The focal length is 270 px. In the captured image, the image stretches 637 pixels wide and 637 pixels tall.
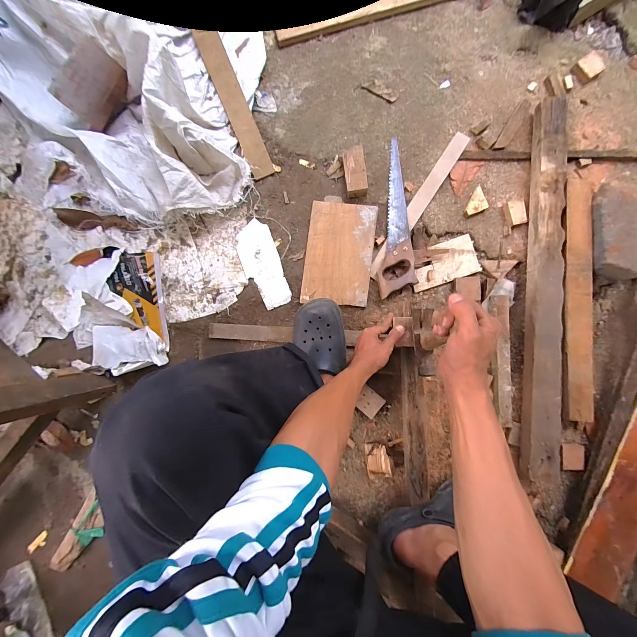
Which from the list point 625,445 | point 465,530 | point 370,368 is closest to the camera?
point 465,530

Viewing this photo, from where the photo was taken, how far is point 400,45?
739 mm

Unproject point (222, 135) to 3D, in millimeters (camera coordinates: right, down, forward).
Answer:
(-260, -495, 737)

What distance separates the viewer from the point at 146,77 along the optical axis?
57.2 centimetres

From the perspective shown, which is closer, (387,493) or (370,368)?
(370,368)

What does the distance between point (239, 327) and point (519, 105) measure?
0.913 metres

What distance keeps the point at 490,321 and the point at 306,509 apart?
0.282 m

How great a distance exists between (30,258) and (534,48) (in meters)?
1.485

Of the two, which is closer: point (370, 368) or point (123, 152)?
point (370, 368)

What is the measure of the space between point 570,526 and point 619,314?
1.697ft

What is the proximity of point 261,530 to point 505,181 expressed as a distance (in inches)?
34.72

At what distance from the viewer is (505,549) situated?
0.252m

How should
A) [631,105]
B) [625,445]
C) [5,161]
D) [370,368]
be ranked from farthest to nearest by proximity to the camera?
[5,161]
[631,105]
[625,445]
[370,368]

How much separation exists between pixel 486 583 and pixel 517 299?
635 millimetres

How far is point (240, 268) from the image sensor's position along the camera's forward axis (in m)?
0.729

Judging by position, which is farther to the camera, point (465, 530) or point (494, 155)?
point (494, 155)

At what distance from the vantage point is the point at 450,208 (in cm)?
70.0

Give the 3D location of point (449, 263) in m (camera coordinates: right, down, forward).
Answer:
(0.334, -0.141, 0.697)

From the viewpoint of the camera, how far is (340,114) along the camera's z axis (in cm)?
73.6

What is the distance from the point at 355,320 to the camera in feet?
2.311

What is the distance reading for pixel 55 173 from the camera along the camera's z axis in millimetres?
772

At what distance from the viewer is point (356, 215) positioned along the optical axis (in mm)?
705

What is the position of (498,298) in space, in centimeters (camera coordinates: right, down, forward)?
(43.8, -4.8, 66.4)
